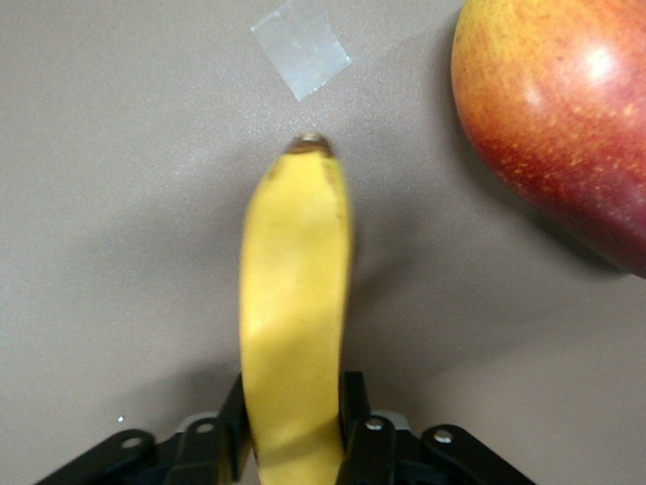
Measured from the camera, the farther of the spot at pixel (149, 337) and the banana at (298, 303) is the spot at pixel (149, 337).
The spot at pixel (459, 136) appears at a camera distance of fourteen centimetres.
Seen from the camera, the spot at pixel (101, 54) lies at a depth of thirteen centimetres.
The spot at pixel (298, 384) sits twelve centimetres from the camera.
